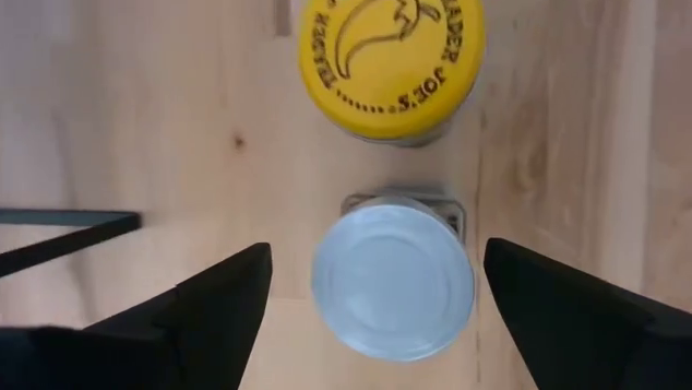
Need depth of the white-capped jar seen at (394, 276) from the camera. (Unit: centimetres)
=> 9.5 cm
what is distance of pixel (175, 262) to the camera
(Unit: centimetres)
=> 23.9 cm
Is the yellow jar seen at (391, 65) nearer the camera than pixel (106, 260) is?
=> yep
